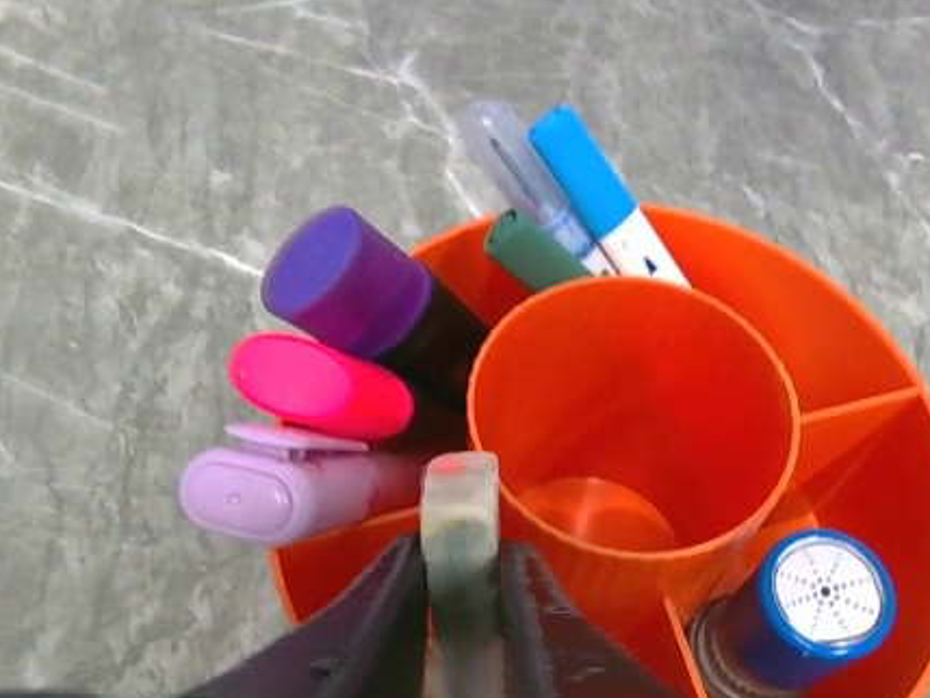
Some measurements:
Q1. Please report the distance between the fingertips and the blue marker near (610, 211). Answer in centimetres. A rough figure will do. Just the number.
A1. 9

